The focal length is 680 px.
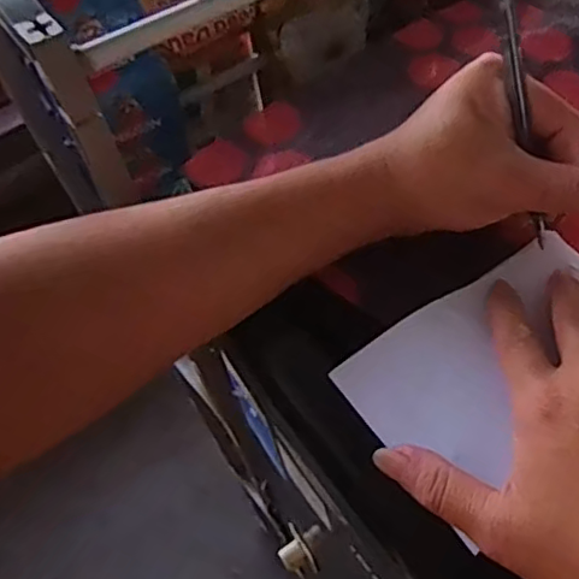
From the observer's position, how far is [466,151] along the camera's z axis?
310mm

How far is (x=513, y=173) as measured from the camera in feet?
1.00

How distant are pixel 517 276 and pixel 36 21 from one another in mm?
250

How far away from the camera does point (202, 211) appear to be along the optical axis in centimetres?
33.4

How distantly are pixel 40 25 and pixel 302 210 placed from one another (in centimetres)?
13.4

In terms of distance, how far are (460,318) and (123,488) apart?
1.44 meters

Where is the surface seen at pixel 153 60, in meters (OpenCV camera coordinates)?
(-0.085, -0.155, 0.497)

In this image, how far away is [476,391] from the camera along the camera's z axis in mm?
298

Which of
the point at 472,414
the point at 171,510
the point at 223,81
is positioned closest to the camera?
the point at 472,414

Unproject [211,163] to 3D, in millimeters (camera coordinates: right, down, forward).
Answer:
(-42, -75, 430)

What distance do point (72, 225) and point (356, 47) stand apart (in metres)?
0.35

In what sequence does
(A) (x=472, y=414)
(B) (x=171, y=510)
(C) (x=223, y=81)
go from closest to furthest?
(A) (x=472, y=414), (C) (x=223, y=81), (B) (x=171, y=510)

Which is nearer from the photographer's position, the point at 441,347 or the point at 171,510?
the point at 441,347

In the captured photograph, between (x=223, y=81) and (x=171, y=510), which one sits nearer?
(x=223, y=81)

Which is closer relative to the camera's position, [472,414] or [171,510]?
[472,414]

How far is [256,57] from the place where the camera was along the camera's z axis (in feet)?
1.96

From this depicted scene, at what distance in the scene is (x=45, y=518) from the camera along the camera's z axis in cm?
160.5

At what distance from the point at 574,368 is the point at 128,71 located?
36.4cm

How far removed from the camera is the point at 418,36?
1.569 feet

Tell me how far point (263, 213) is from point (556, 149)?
5.66 inches

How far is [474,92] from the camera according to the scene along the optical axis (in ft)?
1.03

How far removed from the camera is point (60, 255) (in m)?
0.33

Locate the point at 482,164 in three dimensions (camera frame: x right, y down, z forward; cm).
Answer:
(9.1, -5.9, 30.8)
